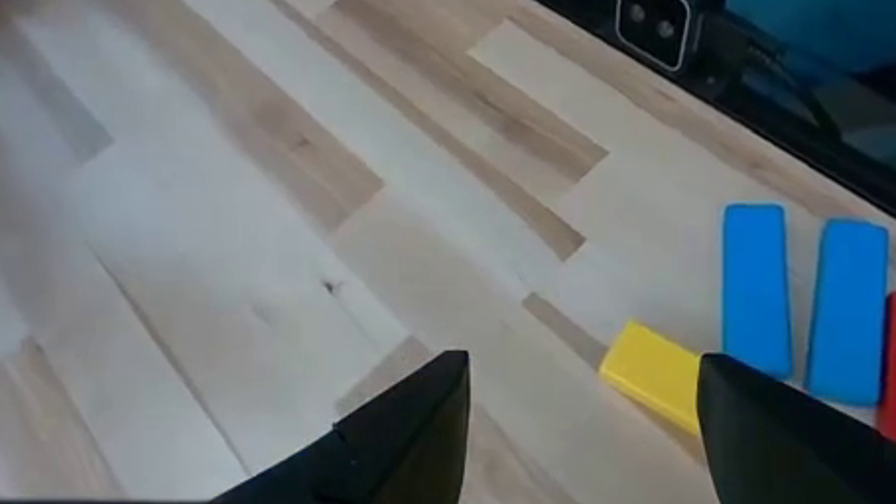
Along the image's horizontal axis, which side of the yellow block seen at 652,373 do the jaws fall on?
Left.

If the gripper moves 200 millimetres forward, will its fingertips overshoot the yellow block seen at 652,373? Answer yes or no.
Yes.

